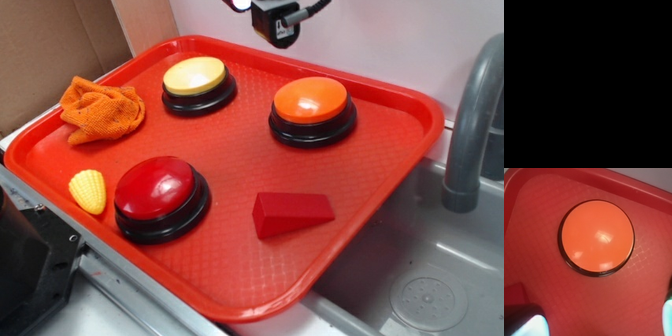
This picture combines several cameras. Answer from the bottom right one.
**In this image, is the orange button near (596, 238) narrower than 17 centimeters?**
yes

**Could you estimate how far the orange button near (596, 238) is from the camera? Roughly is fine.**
15 centimeters

